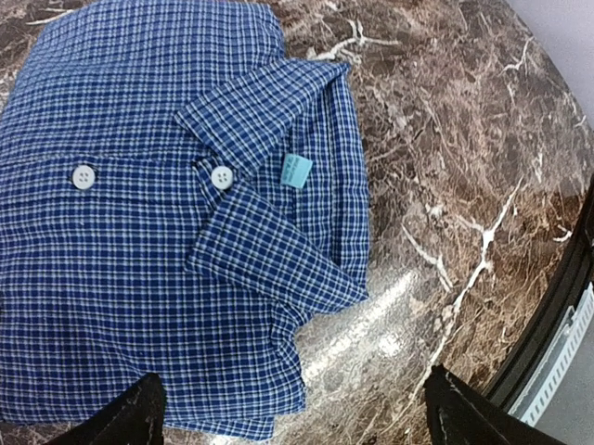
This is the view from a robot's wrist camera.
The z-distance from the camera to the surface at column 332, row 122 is 20 cm.
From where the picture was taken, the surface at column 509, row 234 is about 26 cm away.
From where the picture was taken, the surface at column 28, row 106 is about 14 cm away.
